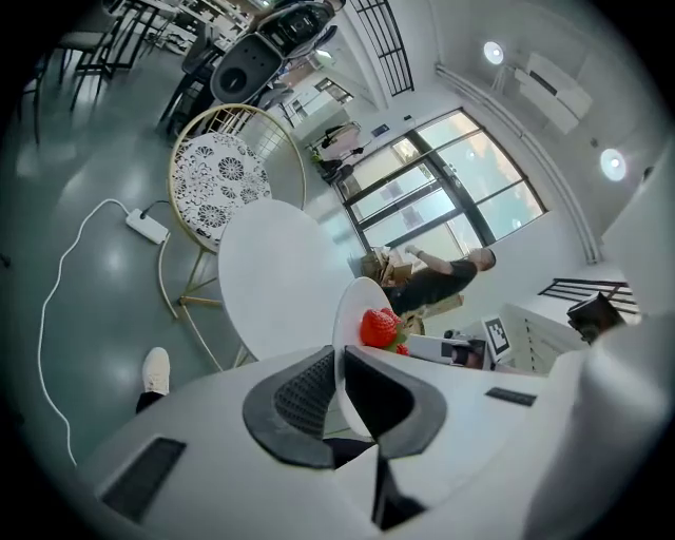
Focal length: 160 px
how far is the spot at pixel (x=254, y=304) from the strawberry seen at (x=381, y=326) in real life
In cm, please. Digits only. 19
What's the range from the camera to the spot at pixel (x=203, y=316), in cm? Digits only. 62
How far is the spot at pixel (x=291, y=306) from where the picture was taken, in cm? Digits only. 30
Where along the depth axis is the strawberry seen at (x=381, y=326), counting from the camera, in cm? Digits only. 15
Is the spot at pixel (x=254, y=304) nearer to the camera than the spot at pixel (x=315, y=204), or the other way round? spot at pixel (x=254, y=304)
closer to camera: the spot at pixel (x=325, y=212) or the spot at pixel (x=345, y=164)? spot at pixel (x=325, y=212)
